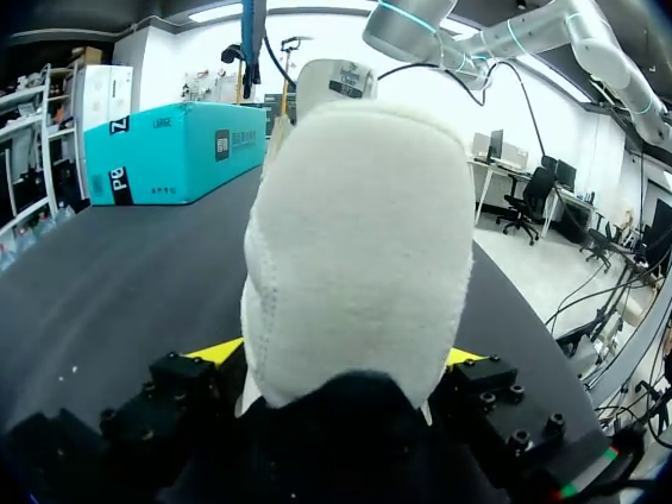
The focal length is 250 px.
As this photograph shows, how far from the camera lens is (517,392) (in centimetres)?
6.1

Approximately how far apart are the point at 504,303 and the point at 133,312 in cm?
30.0

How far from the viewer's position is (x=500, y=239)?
2393 mm

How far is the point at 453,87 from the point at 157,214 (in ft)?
11.485

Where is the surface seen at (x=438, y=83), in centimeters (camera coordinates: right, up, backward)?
(130.5, 214.8, -246.8)

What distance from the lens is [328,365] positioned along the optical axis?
6.3 cm

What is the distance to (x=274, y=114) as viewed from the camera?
94.30 inches

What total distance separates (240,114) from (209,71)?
10.807 feet

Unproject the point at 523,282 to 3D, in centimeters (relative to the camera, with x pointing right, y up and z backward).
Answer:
(156.7, -25.1, -164.9)

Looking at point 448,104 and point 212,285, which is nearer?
point 212,285

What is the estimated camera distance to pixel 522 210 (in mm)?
2439

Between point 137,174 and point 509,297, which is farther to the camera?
point 137,174

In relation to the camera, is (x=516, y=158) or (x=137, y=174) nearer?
(x=137, y=174)

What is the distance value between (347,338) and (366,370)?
0.039 feet

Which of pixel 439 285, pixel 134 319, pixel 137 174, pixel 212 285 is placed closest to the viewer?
pixel 439 285

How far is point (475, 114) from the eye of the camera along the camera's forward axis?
2.623 metres

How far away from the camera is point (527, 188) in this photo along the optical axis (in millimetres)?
2189

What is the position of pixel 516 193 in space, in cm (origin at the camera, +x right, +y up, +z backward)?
(248.7, 81.3, -272.3)

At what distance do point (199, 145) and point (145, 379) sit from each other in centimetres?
34.5

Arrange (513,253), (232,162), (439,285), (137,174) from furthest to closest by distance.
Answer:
1. (513,253)
2. (232,162)
3. (137,174)
4. (439,285)

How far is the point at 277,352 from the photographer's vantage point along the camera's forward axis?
65 millimetres

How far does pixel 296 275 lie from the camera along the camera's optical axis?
0.200 ft

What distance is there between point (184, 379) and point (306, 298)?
0.174 ft
